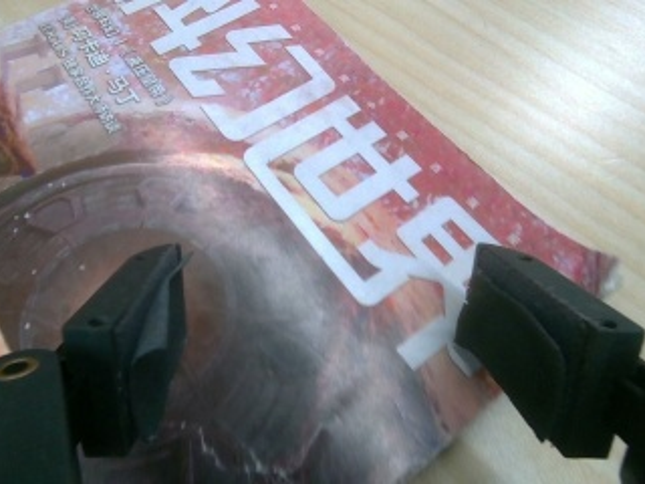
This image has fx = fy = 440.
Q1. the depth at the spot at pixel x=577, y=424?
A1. about 0.068 m

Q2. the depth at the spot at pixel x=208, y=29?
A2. about 0.148 m

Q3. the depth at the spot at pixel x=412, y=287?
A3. about 0.116 m

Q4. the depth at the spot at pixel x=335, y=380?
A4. about 0.103 m

